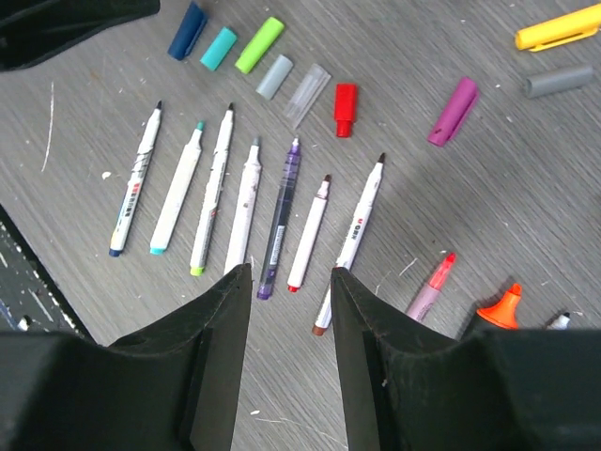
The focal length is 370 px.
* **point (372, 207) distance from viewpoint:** 25.2 cm
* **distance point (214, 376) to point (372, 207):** 18.9 cm
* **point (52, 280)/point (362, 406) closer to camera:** point (362, 406)
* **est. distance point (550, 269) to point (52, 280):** 40.9 cm
